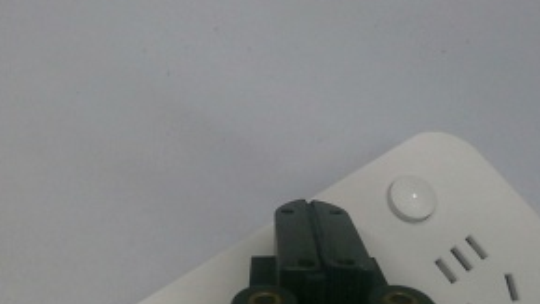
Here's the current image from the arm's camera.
Planning a pinch grasp on the round button seen at (412, 194): how wide is it (inches)? Return JSON. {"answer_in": 0.5}
